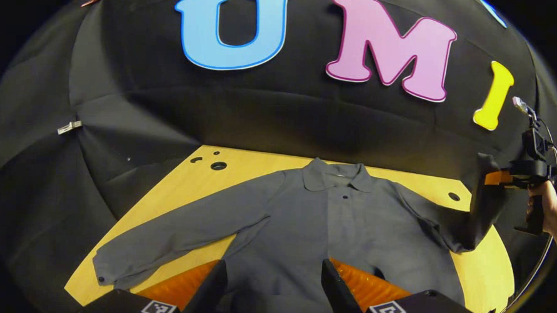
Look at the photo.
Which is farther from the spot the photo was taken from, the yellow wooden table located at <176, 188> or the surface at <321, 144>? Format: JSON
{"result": "surface at <321, 144>"}
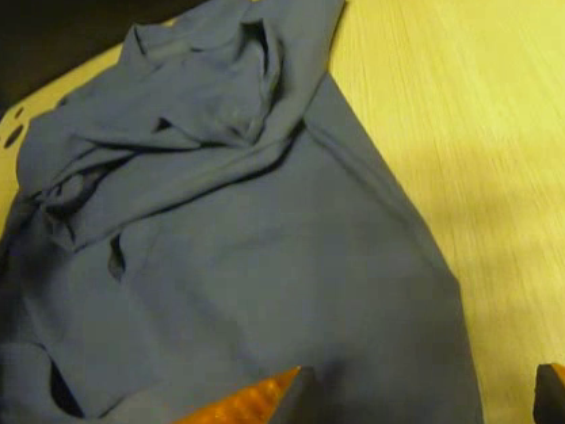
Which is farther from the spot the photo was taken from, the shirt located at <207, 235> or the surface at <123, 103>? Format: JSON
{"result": "surface at <123, 103>"}
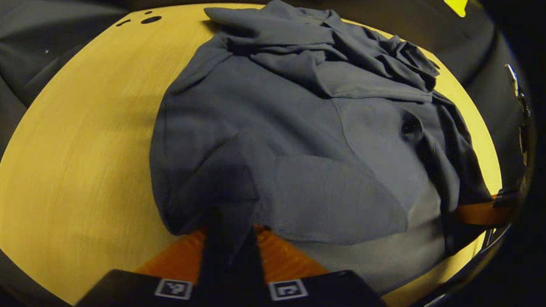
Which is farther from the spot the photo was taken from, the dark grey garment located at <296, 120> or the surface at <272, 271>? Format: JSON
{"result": "dark grey garment located at <296, 120>"}
